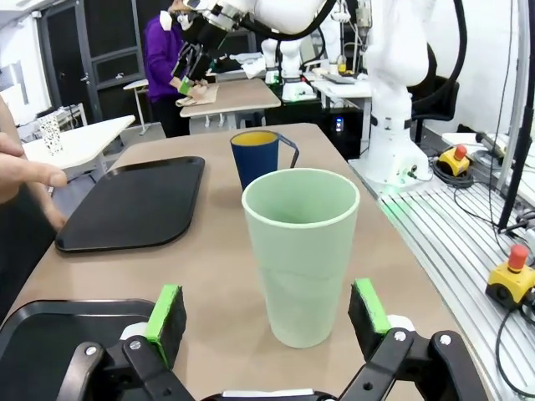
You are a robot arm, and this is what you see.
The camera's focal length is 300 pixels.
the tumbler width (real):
7 cm
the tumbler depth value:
20 cm
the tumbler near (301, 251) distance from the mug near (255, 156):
27 cm
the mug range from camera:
45 cm
